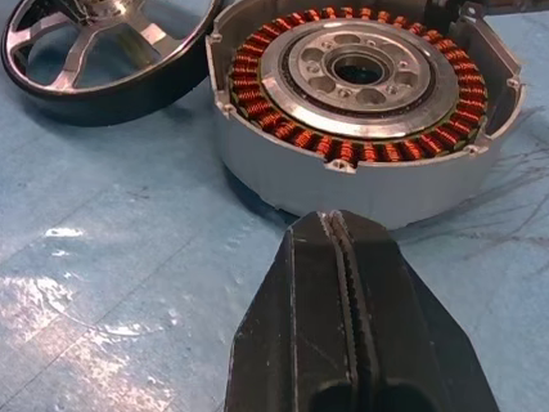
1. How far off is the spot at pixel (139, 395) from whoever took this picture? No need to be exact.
12 cm
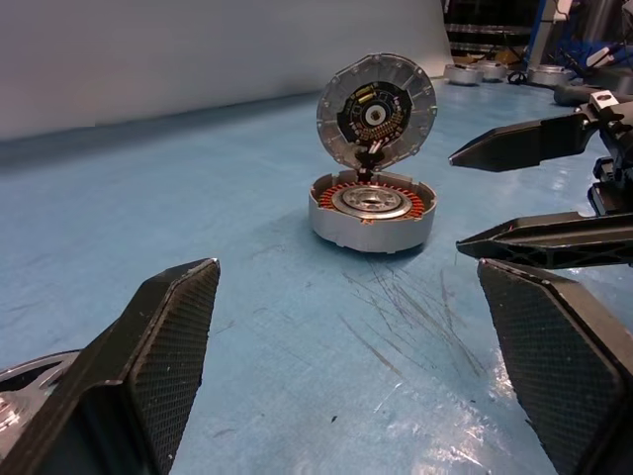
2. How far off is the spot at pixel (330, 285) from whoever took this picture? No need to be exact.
26 cm
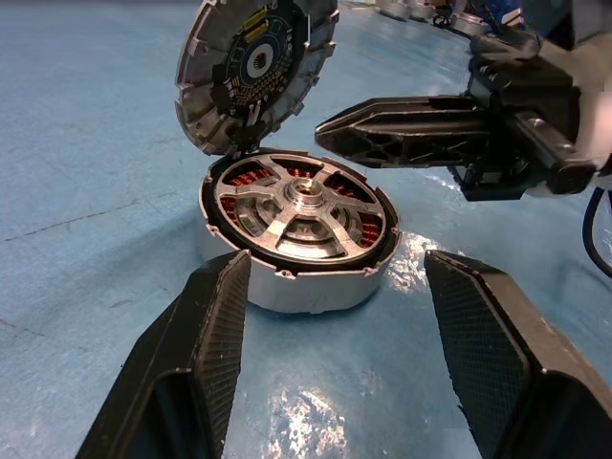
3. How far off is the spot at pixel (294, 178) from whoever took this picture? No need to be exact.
19 cm
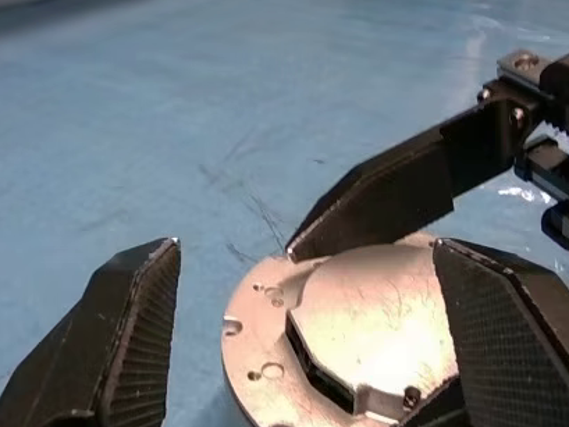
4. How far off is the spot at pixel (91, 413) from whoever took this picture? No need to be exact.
6 cm
